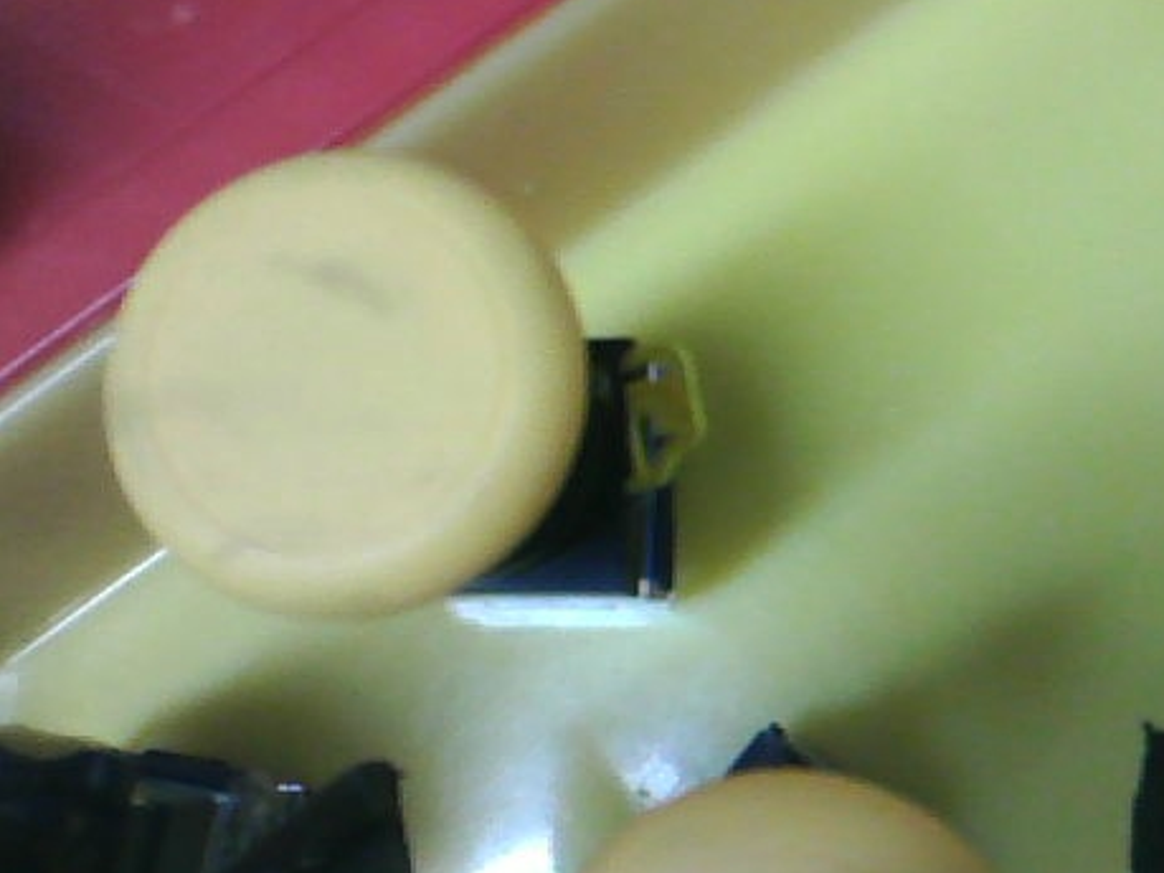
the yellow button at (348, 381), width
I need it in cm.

3.8

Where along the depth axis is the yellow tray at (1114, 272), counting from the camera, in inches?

6.8

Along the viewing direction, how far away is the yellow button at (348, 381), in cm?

9.7

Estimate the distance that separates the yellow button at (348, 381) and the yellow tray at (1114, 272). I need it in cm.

11.3

